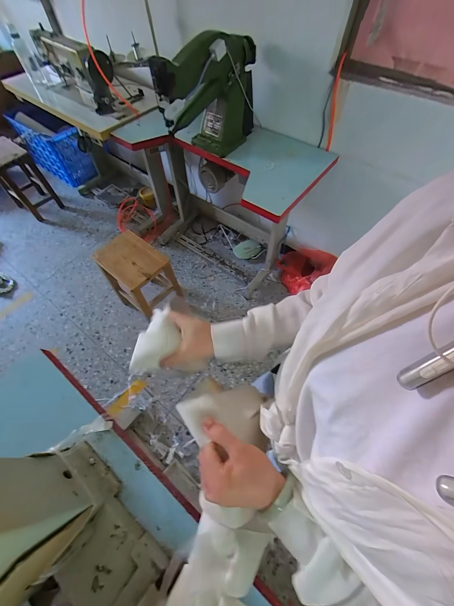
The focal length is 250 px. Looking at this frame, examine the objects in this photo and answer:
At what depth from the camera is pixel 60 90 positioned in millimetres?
1649

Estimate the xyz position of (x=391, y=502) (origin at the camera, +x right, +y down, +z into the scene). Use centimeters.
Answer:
(11.5, 13.9, 17.3)

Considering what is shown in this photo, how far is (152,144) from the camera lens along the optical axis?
131.8 centimetres

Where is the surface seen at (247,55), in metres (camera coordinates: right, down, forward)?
(0.085, -1.026, 1.030)

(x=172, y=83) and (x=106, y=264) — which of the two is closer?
(x=172, y=83)

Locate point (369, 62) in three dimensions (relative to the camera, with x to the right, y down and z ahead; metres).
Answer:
(0.497, -0.837, 0.864)

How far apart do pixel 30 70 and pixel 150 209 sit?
113.7 cm

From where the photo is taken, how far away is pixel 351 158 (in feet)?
3.922

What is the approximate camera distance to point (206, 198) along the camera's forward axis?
6.778 ft

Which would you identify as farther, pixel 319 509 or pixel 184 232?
pixel 184 232

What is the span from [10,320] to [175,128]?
4.926 ft

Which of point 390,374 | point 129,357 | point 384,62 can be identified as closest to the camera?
point 390,374

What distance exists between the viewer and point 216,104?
107.5cm

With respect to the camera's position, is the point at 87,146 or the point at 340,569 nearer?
the point at 340,569

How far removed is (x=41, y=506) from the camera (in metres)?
0.342

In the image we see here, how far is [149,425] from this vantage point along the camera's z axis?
4.076 feet

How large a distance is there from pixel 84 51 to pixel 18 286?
4.750 ft

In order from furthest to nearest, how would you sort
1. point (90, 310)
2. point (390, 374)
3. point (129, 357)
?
1. point (90, 310)
2. point (129, 357)
3. point (390, 374)

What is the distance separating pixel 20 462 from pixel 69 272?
1702 mm

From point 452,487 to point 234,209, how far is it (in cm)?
180.1

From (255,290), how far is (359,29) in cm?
122.7

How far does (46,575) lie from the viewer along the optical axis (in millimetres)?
382

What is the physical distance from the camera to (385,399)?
0.651 feet
